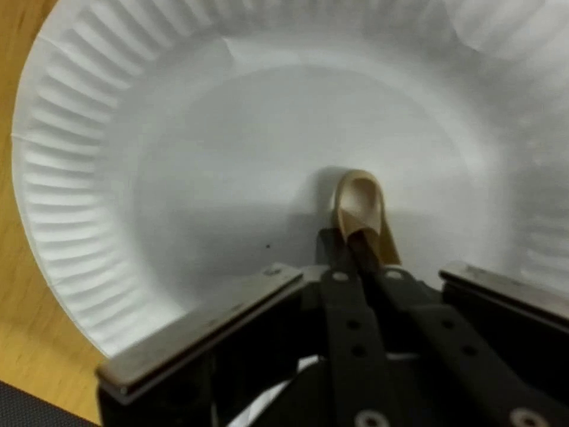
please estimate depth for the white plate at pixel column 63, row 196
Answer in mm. 175 millimetres.
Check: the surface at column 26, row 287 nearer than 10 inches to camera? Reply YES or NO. YES.
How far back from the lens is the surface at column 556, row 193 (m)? 0.155 metres.
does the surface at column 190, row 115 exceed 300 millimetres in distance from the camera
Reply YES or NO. NO.
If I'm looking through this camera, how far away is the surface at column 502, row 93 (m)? 0.145 metres.
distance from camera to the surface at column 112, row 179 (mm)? 176 millimetres.
